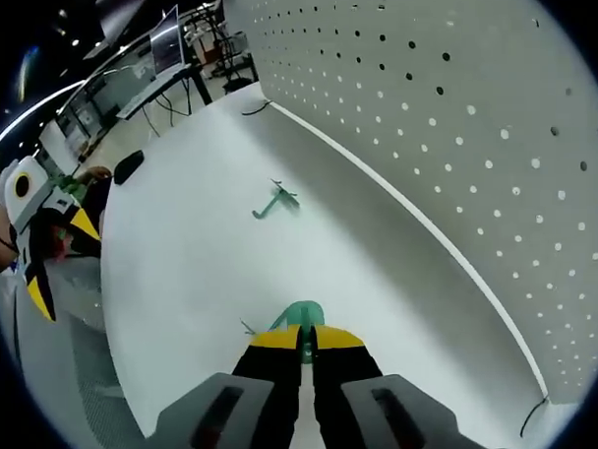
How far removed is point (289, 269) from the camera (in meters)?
0.184

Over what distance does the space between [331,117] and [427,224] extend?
0.534ft

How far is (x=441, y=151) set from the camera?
12.1cm

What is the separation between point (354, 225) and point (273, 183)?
4.23 inches

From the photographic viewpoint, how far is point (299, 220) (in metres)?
0.210

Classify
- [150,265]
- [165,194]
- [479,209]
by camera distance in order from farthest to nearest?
[165,194] → [150,265] → [479,209]

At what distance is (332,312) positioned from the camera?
158mm

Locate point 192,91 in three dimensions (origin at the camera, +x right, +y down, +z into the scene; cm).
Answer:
(-203.8, -251.9, 295.2)

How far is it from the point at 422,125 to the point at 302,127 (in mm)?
207

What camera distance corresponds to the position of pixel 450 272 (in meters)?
0.152

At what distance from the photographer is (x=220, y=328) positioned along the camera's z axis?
16.4 cm

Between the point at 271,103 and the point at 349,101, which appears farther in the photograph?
the point at 271,103

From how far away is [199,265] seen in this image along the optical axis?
0.202 metres

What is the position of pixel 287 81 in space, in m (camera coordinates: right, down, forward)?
(-0.019, -0.210, 0.252)

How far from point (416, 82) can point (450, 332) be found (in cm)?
20.0

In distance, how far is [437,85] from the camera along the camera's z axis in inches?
3.50

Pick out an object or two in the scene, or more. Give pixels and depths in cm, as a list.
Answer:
- white bench (186,261): 20.7 cm
- green plastic hook (304,316): 12.9 cm
